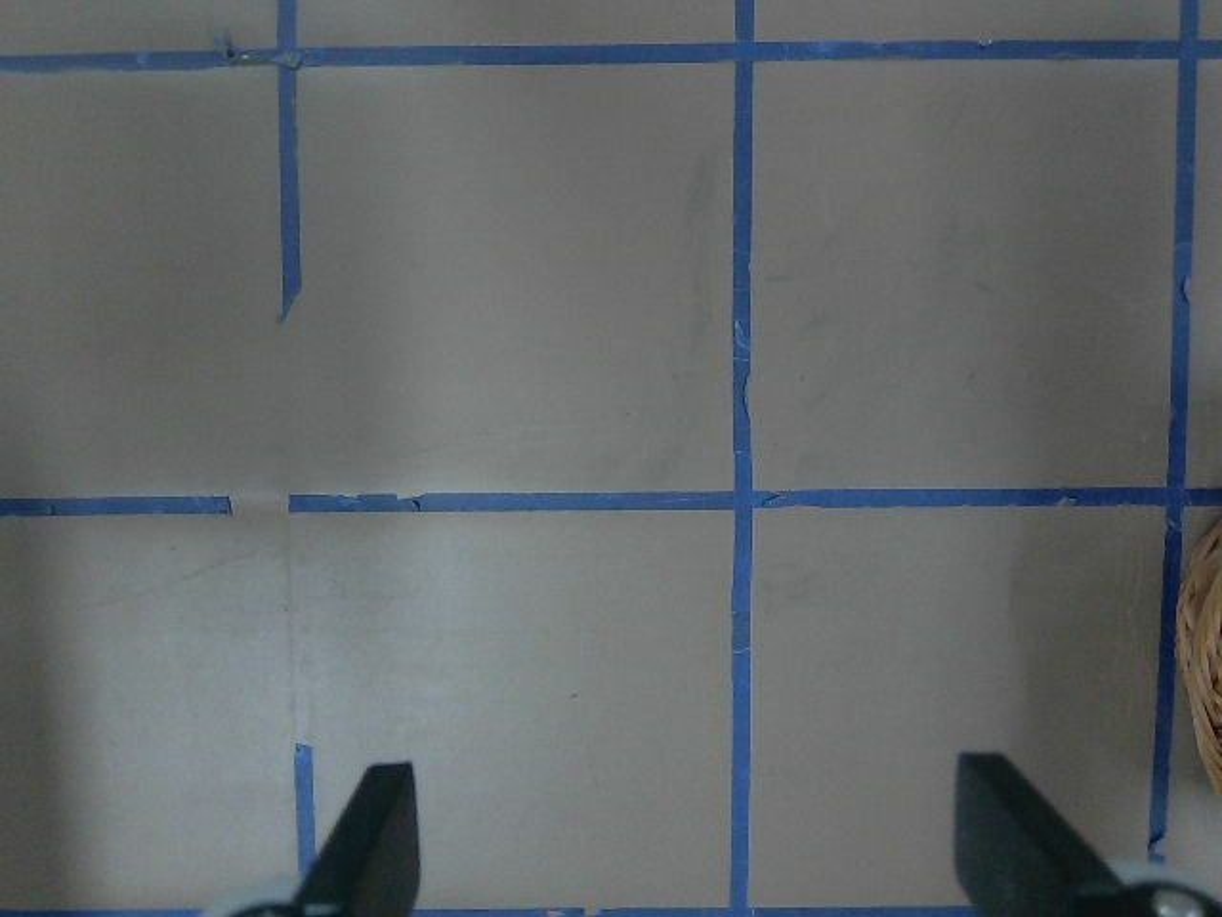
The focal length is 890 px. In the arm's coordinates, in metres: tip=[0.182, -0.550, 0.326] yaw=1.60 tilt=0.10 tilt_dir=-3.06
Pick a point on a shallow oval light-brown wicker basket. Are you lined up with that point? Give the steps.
Shallow oval light-brown wicker basket: pixel (1190, 616)
Going straight down, the gripper lands at: (642, 556)
Offset right in the picture ≈ 0.291 m
Offset up in the picture ≈ -0.037 m
Picture right, in the arm's axes = (cos(yaw), sin(yaw)) = (cos(1.60), sin(1.60)) = (-0.029, 1.000)
Picture up, in the arm's axes = (-sin(yaw), cos(yaw)) = (-1.000, -0.029)
Move = offset right × picture right + offset up × picture up = 0.291 × (-0.029, 1.000) + (-0.037) × (-1.000, -0.029) = (0.029, 0.292) m
Target = tip + move = (0.182, -0.550) + (0.029, 0.292) = (0.211, -0.258) m
Length of the move = √(0.029² + 0.292²) = 0.293 m
Lined up (within 0.02 m)? 0.293 ≥ 0.02, so no
